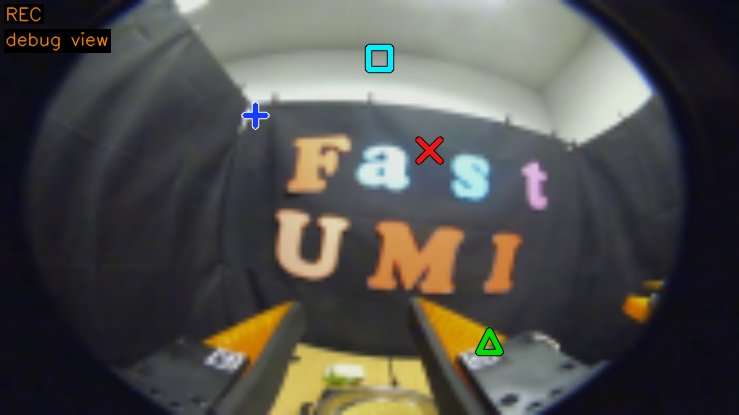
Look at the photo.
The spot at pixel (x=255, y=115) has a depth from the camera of one hundred two centimetres.
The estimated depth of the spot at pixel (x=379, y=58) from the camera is one hundred seventy-nine centimetres.
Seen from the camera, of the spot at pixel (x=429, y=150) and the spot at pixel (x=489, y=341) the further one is the spot at pixel (x=429, y=150).
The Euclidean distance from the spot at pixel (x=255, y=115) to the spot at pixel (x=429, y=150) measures ninety-six centimetres.
